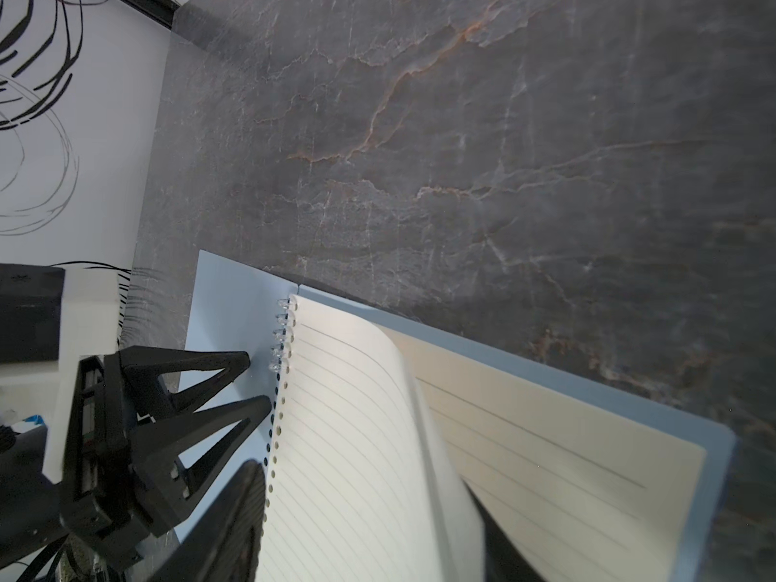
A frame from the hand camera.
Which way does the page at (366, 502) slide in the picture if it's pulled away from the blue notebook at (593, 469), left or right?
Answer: left
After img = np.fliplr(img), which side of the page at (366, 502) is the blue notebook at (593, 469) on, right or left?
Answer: left
